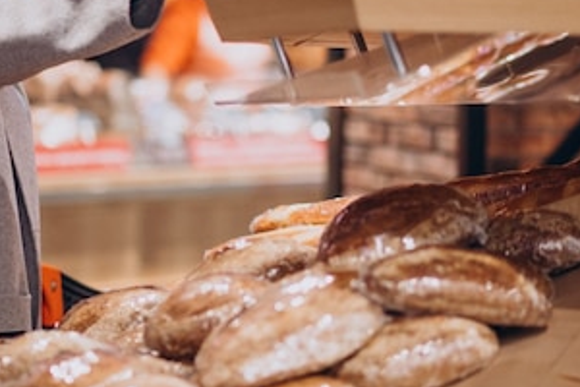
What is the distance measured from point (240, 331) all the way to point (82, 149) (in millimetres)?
3686

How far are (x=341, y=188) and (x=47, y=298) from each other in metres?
2.83

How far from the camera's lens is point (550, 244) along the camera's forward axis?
2163mm

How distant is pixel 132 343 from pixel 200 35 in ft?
18.6

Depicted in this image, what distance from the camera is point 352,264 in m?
2.04

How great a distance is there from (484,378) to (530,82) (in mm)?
500

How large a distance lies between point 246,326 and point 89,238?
12.0ft

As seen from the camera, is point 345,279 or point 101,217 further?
point 101,217

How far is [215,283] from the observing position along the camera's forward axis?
208 cm

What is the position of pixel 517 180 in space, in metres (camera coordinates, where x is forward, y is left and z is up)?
(2.49, -0.36, 0.02)

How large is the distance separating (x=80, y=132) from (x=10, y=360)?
362cm

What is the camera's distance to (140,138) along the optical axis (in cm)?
573

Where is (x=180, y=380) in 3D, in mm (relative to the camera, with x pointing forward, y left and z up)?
(1882, 131, -223)

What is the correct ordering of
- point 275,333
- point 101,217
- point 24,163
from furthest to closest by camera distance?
point 101,217, point 24,163, point 275,333

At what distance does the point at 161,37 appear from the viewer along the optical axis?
8.12m

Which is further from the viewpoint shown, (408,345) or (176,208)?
(176,208)

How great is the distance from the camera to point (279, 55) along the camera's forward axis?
2.22 m

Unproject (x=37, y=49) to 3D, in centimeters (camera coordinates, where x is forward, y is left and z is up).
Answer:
(245, 40, 23)

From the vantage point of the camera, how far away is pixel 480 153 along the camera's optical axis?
5527mm

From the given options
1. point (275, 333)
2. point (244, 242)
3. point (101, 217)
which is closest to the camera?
point (275, 333)

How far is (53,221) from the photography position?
542 centimetres

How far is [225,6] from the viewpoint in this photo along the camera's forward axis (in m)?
1.98
